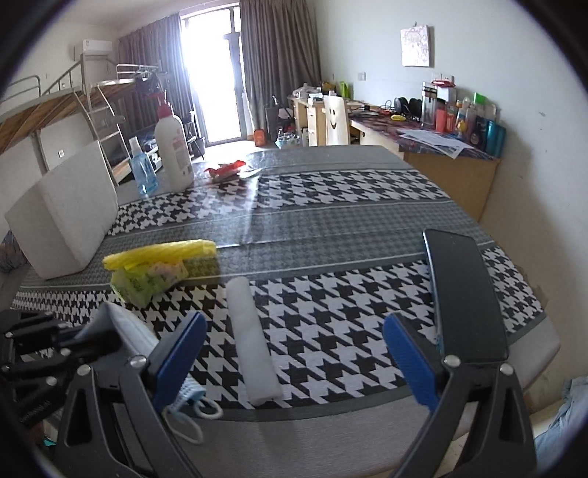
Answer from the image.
Question: Pixel (x=444, y=163) or the houndstooth table at (x=330, y=206), farther from camera? Reply in plain English.
Answer: As for pixel (x=444, y=163) and the houndstooth table at (x=330, y=206), the farther away is pixel (x=444, y=163).

Question: Where in the image do you see a small blue bottle, and how far from the camera (in millimeters)?
Answer: (x=141, y=169), 377 mm

Question: Report the depth value at pixel (x=419, y=220). (in millimeters) No need to be exact. Reply in plain English.
Answer: Pixel (x=419, y=220) appears at a camera distance of 265 mm.

Question: Tell me how far into the scene pixel (x=164, y=325) sits, measured from the camera. (in millimeters) No need to be exact. Reply in plain English.
Answer: The estimated depth of pixel (x=164, y=325) from the camera is 173 mm.

Question: Is a red packet visible?
Answer: yep

